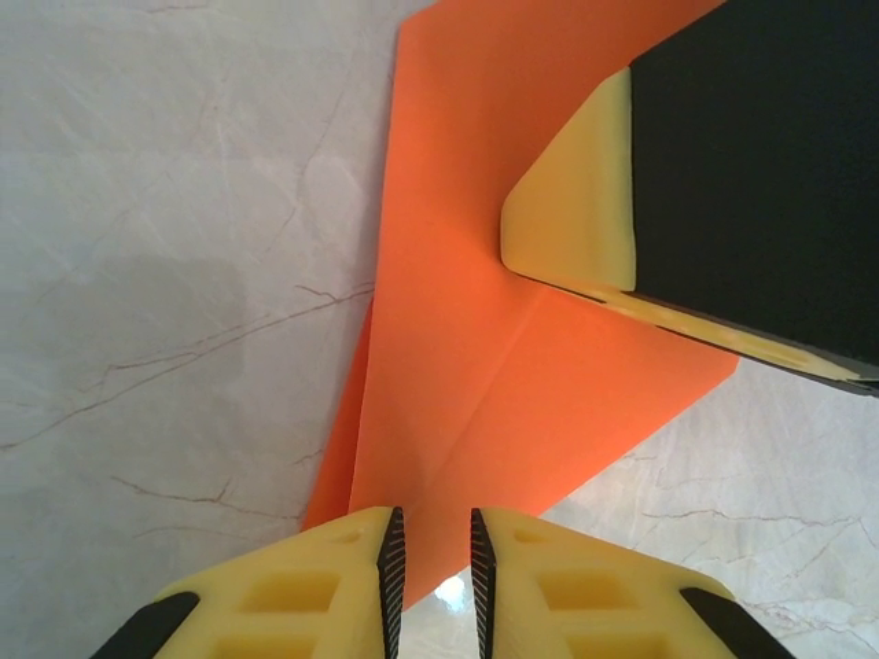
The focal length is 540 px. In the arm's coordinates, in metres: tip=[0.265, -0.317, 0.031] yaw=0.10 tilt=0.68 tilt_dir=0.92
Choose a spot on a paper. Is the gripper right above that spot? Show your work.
Paper: at (467, 288)
Spot straight below the gripper: (400, 513)
Gap right in the image: about 0.015 m
Gap up in the image: about 0.045 m
Image right, in the arm's axes = (cos(yaw), sin(yaw)) = (cos(0.10), sin(0.10)) = (0.995, 0.100)
Image up, in the arm's axes = (-sin(yaw), cos(yaw)) = (-0.100, 0.995)
Move = gap right * image right + gap up * image up = 0.015 * (0.995, 0.100) + 0.045 * (-0.100, 0.995) = (0.010, 0.046) m
Target = tip + move = (0.265, -0.317) + (0.010, 0.046) = (0.275, -0.271) m
Length of the move = sqrt(0.010^2 + 0.046^2) = 0.047 m
Lined up (within 0.02 m)? 0.047 >= 0.02, so no
